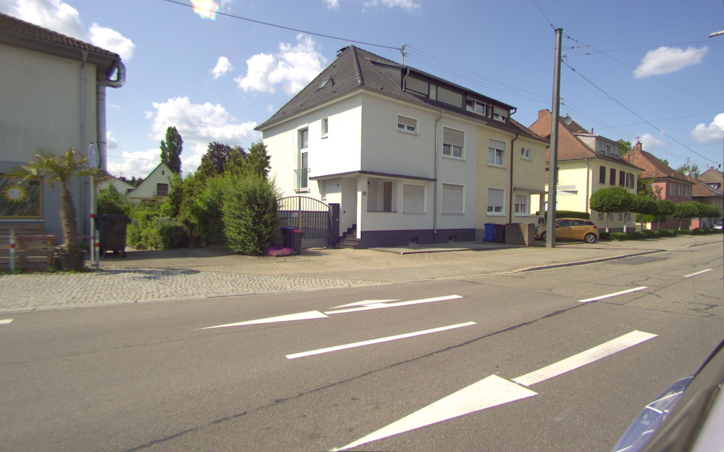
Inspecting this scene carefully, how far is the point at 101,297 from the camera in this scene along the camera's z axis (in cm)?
697

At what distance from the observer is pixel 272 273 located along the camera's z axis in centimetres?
975

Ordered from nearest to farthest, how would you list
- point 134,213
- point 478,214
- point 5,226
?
point 5,226 → point 478,214 → point 134,213

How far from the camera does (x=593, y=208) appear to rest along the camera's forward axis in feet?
105

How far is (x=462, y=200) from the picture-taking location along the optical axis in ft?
68.1

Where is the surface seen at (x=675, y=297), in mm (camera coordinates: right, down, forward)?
(6319, 1448, 7417)

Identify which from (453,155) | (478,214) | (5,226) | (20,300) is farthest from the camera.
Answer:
(478,214)

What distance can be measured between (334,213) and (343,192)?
3.34 feet

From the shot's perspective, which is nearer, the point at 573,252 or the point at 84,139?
the point at 84,139

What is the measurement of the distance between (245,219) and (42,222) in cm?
683

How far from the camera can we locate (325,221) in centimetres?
1737

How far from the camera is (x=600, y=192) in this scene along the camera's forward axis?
1121 inches

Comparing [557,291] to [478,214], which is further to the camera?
[478,214]

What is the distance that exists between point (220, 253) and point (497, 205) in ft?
56.8

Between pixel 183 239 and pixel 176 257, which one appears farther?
pixel 183 239

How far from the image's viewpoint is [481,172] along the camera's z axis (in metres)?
21.7

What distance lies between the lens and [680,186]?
48.3m

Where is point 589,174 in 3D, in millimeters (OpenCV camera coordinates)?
(20102, -3969, 32365)

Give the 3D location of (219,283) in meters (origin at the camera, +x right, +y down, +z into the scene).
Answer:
(-3.08, 1.33, 8.38)

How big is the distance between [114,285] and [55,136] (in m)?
8.42

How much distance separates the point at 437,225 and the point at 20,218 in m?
16.8

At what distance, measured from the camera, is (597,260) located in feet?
47.3

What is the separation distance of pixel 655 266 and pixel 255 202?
13688 millimetres
